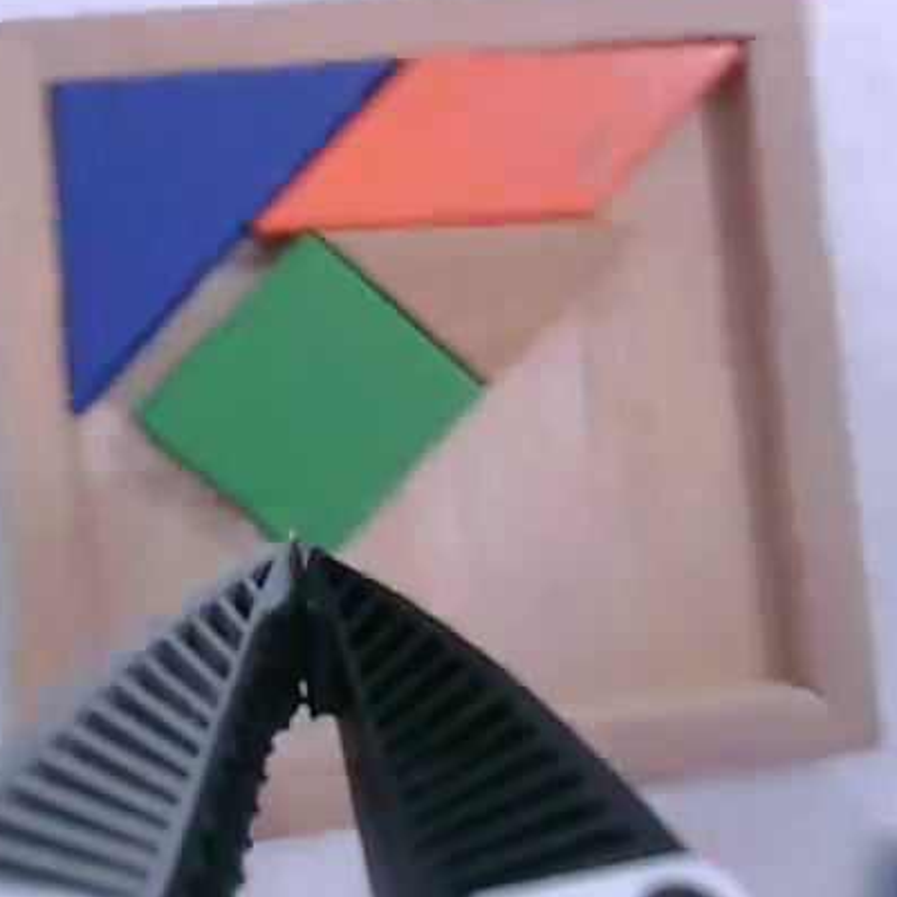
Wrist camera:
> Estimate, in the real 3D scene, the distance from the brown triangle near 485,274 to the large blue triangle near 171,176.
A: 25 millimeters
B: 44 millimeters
B
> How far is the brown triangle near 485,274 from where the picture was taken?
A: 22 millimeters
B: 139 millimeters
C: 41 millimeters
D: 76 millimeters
B
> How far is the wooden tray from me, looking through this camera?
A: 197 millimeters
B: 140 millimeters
B
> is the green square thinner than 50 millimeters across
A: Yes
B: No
A
